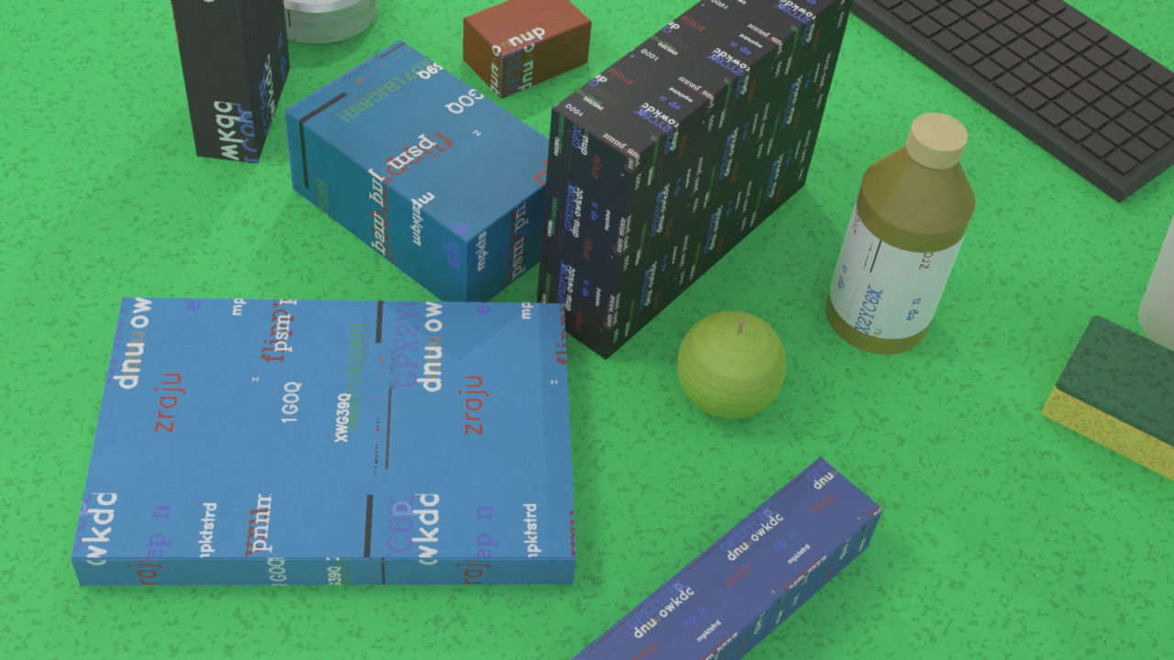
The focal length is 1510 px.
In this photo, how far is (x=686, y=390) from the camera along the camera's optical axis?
842mm

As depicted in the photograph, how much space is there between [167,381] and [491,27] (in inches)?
13.39

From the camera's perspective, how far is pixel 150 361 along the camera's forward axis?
824 mm

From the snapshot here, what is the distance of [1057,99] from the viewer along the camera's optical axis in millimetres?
1036

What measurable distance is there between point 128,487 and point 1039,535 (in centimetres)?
48.5

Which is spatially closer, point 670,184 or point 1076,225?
point 670,184

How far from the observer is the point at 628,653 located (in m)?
0.72

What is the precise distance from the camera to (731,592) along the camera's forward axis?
0.74 m

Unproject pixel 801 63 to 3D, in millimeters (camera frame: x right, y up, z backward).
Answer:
(122, 152, -863)

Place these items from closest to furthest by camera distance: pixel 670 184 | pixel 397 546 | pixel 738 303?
1. pixel 397 546
2. pixel 670 184
3. pixel 738 303

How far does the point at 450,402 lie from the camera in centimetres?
82.1

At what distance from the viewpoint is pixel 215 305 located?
2.796ft

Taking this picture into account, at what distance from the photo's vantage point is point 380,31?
1.05 m

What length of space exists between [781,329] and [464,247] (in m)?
0.20

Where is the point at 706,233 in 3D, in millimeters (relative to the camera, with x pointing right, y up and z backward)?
(71, 57, -894)

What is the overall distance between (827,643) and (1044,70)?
48.4 centimetres

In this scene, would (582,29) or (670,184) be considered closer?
(670,184)
